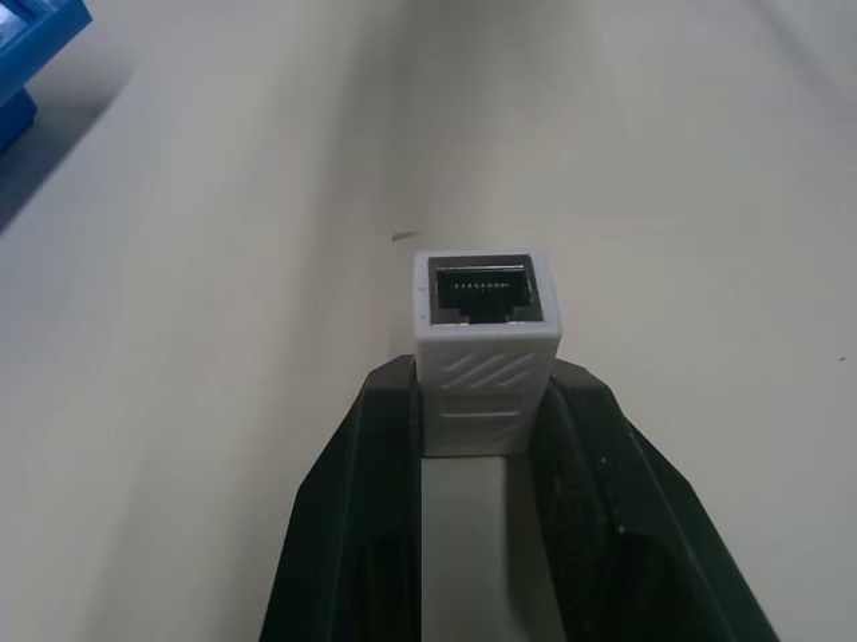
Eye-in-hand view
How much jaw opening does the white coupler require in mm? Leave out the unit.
20
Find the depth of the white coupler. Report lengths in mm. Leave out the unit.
72
